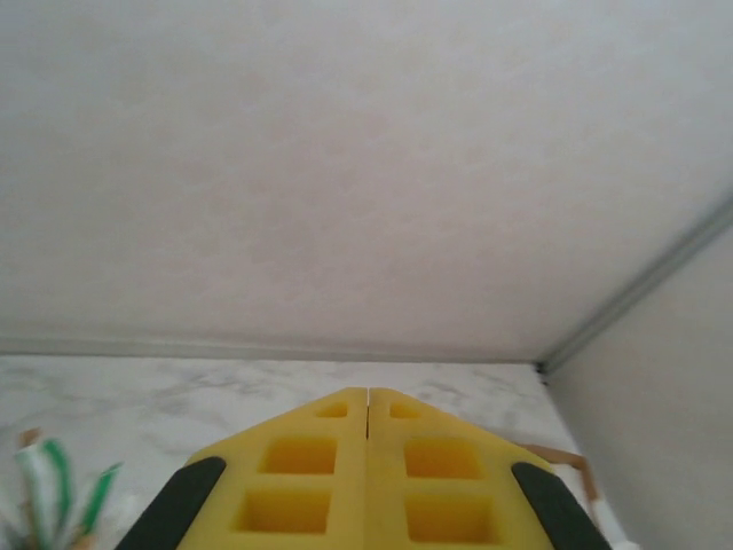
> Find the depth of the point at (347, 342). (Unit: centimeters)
Roughly 76.2 cm.
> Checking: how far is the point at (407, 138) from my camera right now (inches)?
The point at (407, 138) sits about 18.8 in away.
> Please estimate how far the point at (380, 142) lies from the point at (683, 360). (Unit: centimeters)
I'd say 67.3 cm.
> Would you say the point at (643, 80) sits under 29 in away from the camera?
yes
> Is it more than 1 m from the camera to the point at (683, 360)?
no
